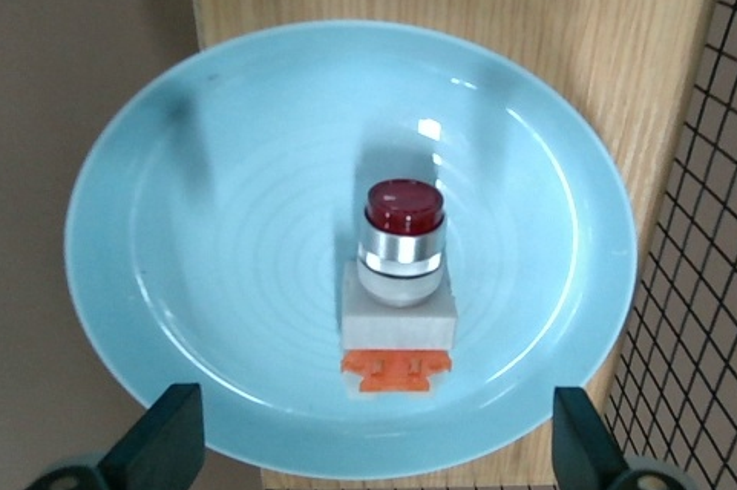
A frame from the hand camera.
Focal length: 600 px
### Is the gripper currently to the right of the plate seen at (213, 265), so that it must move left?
yes

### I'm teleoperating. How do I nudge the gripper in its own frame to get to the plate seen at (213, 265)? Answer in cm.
6.1 centimetres to the left / 3.3 centimetres up / 4.7 centimetres forward

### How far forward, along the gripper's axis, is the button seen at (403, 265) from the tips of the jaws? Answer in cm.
approximately 1.7 centimetres

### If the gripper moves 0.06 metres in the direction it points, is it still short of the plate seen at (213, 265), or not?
no

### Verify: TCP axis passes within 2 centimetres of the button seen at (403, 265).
no

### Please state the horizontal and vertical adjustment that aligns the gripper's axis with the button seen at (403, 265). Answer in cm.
0.7 centimetres to the right / 4.0 centimetres up

